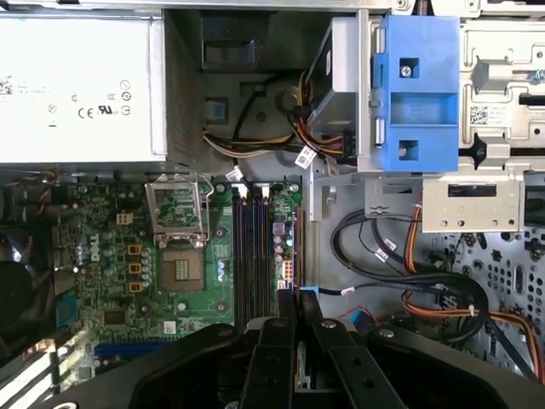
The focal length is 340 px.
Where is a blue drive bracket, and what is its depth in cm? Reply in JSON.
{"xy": [415, 83], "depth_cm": 17.6}
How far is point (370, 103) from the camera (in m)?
0.183
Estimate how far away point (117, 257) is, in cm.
32.6
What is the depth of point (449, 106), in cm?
18.1
